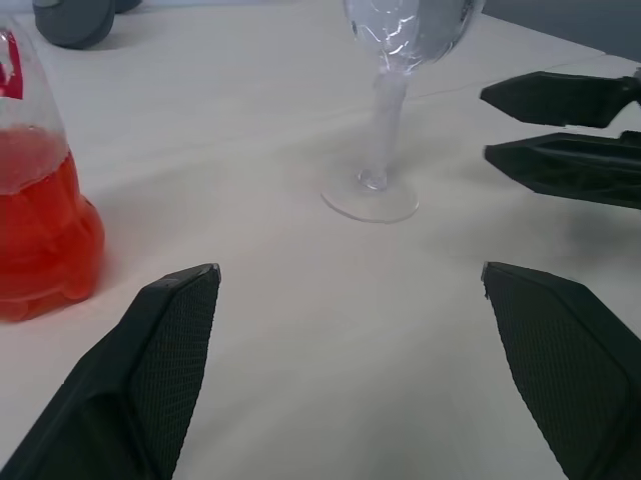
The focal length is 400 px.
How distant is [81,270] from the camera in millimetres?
184

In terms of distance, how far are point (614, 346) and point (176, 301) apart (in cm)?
7.4

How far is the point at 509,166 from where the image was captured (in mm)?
198

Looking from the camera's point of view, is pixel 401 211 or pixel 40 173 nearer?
pixel 40 173

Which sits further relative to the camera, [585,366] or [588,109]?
[588,109]

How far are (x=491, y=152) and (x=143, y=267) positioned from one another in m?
0.188

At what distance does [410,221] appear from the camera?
25.9 cm

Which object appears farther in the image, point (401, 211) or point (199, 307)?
point (401, 211)

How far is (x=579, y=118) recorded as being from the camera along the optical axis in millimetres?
217

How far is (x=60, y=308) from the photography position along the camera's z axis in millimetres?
186

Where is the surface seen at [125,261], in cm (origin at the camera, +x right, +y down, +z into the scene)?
(-10.3, 1.0, 20.8)

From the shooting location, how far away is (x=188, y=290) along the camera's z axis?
8.1 centimetres

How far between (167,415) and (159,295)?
21 millimetres

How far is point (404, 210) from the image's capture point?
26.3cm

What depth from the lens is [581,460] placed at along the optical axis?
0.216ft

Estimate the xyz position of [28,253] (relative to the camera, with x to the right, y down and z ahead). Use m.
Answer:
(-0.122, 0.005, 0.163)

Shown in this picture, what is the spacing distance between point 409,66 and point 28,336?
22.2cm

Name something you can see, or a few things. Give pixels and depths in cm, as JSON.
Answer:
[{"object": "bottle", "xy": [39, 230], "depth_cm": 16.0}]
